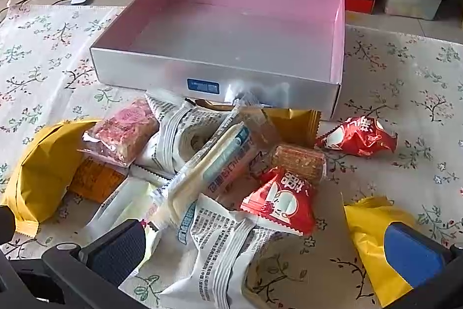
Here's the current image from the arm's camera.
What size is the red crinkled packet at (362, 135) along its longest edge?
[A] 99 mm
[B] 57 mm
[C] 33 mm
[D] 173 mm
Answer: B
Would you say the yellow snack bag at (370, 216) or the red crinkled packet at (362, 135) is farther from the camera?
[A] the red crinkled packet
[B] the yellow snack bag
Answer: A
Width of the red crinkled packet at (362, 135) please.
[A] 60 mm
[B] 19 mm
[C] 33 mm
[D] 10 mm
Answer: C
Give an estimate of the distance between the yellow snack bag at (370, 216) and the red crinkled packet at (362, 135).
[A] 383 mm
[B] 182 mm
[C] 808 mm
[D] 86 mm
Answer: D
